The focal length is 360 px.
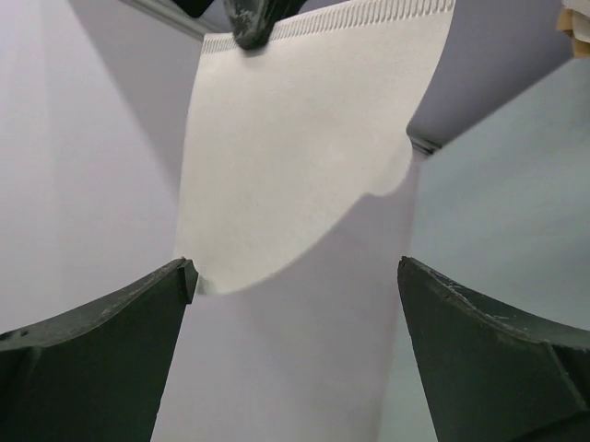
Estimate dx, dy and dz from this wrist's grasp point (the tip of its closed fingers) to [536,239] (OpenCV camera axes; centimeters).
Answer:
(32.8, 0.4, 34.0)

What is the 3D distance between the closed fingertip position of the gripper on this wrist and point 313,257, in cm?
57.0

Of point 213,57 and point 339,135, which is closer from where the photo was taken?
point 339,135

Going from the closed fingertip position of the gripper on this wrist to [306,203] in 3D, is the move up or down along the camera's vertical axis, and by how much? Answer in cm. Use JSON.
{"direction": "up", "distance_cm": 2.5}

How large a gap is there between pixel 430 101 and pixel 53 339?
0.846 metres

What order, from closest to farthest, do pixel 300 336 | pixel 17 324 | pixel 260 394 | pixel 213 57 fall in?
pixel 213 57
pixel 17 324
pixel 260 394
pixel 300 336

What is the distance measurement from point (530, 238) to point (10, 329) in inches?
29.26

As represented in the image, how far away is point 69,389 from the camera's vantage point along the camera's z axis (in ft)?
0.236

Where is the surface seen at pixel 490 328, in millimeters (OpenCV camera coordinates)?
(43, 24, 80)

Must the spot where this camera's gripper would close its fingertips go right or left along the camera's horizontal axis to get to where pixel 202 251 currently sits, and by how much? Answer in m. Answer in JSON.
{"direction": "left", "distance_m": 0.040}

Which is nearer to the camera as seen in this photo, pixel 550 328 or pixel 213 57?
pixel 550 328

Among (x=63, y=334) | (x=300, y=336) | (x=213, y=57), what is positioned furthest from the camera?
(x=300, y=336)

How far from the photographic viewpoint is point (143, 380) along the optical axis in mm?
106

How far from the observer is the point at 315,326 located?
67.4 cm

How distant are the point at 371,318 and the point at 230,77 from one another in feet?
2.104

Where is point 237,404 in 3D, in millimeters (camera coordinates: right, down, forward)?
(-100, 298, 589)

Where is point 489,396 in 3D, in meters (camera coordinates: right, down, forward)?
(0.043, 0.039, 0.081)

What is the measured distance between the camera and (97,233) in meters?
0.590

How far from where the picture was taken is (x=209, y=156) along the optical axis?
15.6cm

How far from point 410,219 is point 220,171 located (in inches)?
28.77

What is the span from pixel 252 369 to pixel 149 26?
2.339 ft

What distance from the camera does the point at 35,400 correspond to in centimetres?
6.3

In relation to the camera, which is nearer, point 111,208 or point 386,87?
point 386,87

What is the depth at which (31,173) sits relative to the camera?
1.907ft

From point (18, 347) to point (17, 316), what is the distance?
1.926 ft

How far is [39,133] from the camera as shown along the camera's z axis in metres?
0.604

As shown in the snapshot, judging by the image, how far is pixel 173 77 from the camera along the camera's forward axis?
72.6 centimetres
